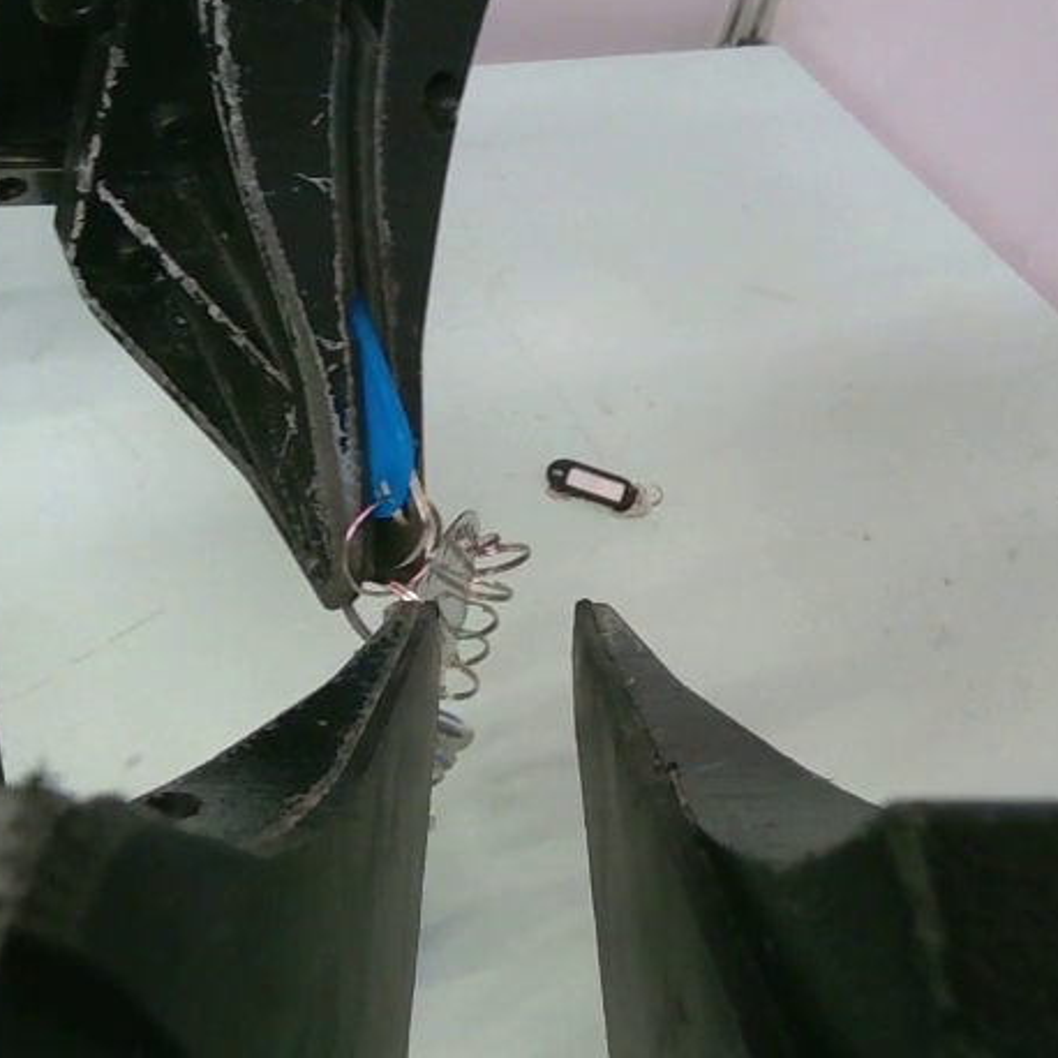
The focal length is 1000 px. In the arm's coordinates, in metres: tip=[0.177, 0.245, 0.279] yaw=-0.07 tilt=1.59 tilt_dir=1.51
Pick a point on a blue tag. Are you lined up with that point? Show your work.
Blue tag: at (389, 428)
Where the gripper would land if lowered vertically: (388, 1040)
Gap right in the image: about -0.020 m
Gap up in the image: about 0.025 m
Image right, in the arm's axes = (cos(yaw), sin(yaw)) = (cos(-0.07), sin(-0.07)) = (0.998, -0.070)
Image up, in the arm's axes = (-sin(yaw), cos(yaw)) = (0.070, 0.998)
Move = gap right * image right + gap up * image up = -0.020 * (0.998, -0.070) + 0.025 * (0.070, 0.998) = (-0.018, 0.026) m
Target = tip + move = (0.177, 0.245) + (-0.018, 0.026) = (0.159, 0.271) m
Length of the move = sqrt((-0.018)^2 + 0.026^2) = 0.032 m
Lined up (within 0.02 m)? 0.032 >= 0.02, so no
